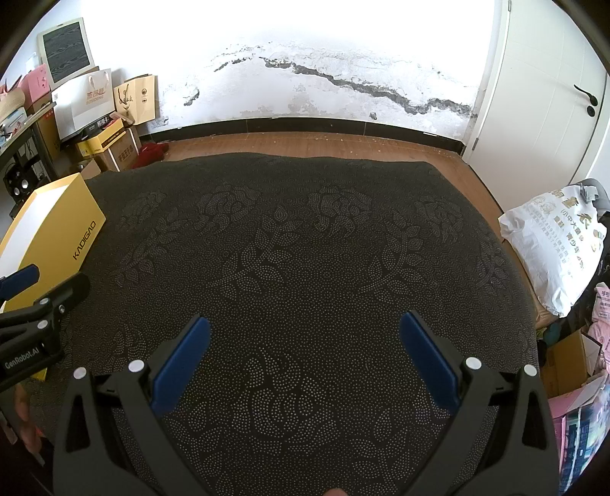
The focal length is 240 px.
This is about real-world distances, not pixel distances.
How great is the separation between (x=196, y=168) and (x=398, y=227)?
359 mm

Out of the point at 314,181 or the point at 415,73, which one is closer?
the point at 314,181

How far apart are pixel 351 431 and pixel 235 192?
0.33 meters

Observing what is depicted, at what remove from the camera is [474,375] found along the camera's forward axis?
0.06m

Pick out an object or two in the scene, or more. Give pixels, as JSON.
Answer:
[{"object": "box", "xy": [57, 240]}, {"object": "white printed sack", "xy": [552, 244]}]

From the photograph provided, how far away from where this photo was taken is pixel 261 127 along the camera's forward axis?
54.82 inches

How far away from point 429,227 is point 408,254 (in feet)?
0.23

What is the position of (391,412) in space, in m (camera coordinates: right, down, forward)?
(0.077, 0.145, 0.163)

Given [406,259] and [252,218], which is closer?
[406,259]

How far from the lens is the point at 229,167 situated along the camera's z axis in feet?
1.24

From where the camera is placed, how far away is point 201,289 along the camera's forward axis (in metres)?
0.24

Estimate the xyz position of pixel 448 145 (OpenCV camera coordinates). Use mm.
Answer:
(1076, -793, 1396)

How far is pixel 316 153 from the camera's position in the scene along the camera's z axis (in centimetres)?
125.1

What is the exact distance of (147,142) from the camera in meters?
1.37

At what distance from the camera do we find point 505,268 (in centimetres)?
26.1

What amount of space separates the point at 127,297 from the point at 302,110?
4.798ft

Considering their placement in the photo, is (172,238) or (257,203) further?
(257,203)

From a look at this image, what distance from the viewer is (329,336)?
211 millimetres
